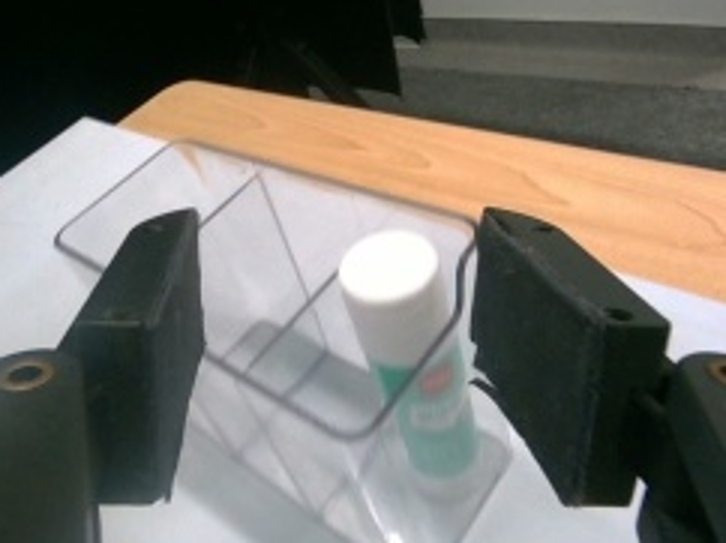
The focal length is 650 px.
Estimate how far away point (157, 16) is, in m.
1.183
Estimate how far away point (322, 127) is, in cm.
45.2
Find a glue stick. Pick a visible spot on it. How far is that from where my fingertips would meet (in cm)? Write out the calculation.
Where the fingertips would meet: at (332, 262), depth ≈ 11.2 cm
Glue stick: at (391, 268), depth ≈ 16.0 cm
Forward = object depth − fingertip depth = 16.0 − 11.2 = 4.8 cm
Right of the fingertips ≈ 1.8 cm
Down from the fingertips ≈ 0.4 cm
Straight-line distance = √(forward² + right² + down²) = √(4.8² + 1.8² + 0.4²) = 5.1 cm
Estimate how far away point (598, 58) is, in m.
1.588
